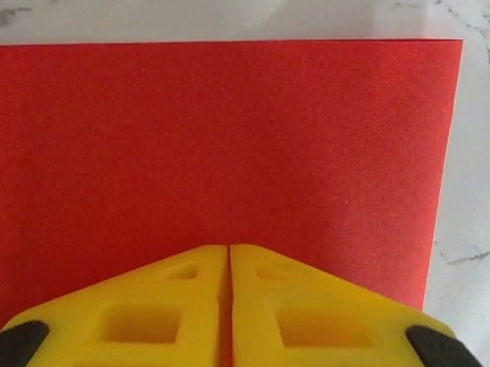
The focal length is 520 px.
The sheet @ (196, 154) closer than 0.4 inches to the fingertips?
no
